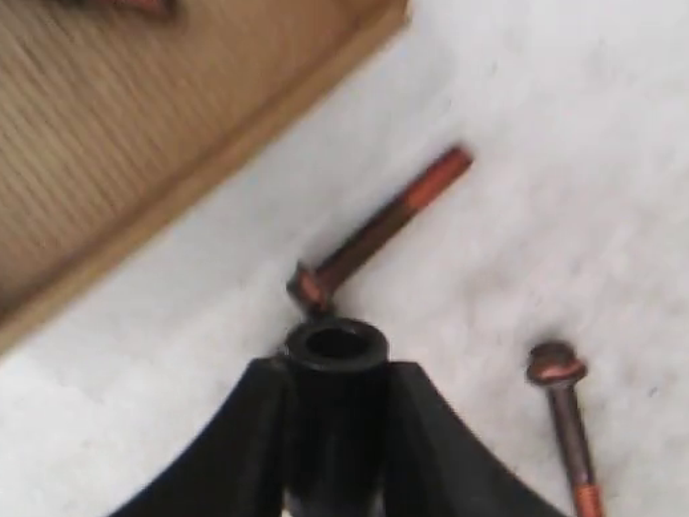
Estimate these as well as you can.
Relative to the camera, the surface at (57, 394) sits at a depth of 21.6 cm.
The surface at (158, 441) is at a depth of 22.2 cm.
The depth of the surface at (89, 61) is 19.9 cm.
The estimated depth of the surface at (290, 310) from the camera is 22.3 cm.
